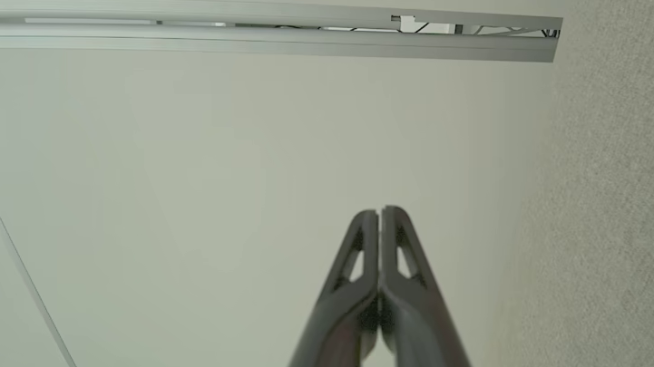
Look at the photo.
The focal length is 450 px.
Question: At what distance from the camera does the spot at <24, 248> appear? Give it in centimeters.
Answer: 95.8 centimeters, roughly.

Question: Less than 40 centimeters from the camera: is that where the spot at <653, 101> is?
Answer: Yes

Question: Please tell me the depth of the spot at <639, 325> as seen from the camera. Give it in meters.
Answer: It's roughly 0.210 meters from the lens.

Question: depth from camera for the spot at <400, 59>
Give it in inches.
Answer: Its depth is about 26.9 inches.

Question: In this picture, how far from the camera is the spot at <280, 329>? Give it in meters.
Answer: I'd estimate 1.013 meters.

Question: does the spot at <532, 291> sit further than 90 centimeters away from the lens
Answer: No

